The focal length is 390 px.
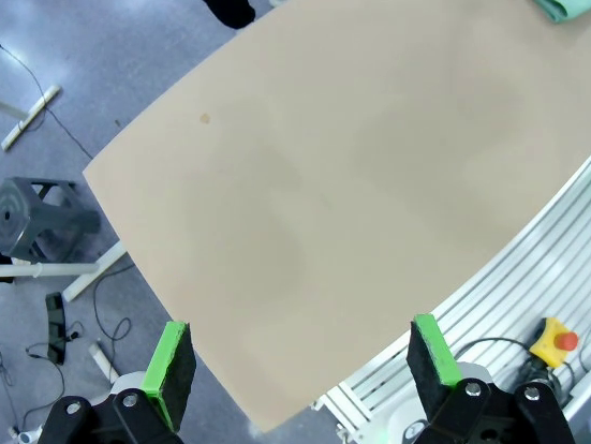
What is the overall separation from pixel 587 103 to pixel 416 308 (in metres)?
0.521

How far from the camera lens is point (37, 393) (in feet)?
5.348

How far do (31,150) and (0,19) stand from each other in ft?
4.320

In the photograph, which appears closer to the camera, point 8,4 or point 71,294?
point 71,294

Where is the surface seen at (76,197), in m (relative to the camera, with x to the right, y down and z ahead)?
(-1.044, -0.114, 1.655)

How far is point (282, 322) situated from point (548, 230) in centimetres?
57.4

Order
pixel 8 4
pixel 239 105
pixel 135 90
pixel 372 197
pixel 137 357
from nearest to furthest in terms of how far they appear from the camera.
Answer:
pixel 372 197 < pixel 239 105 < pixel 137 357 < pixel 135 90 < pixel 8 4

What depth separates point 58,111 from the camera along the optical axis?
68.76 inches

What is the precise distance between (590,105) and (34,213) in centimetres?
173.4

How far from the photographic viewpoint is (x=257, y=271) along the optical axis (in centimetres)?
62.4

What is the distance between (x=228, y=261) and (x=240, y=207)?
9.0cm

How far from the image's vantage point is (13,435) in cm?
161.9

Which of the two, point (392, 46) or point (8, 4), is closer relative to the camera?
point (392, 46)

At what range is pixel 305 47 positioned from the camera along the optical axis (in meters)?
0.653

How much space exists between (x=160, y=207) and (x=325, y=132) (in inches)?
12.34

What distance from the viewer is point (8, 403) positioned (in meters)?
1.659

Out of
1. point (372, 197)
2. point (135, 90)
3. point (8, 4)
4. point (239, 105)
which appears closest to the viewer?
point (372, 197)

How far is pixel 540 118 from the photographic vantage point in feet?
1.924

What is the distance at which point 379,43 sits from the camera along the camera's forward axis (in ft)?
2.089

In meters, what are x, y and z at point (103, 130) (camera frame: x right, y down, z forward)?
(-0.927, -0.441, 1.688)

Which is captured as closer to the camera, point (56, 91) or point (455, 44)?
point (455, 44)

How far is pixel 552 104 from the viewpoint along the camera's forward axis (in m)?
0.585

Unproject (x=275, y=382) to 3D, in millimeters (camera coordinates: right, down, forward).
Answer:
(-34, 263, 601)
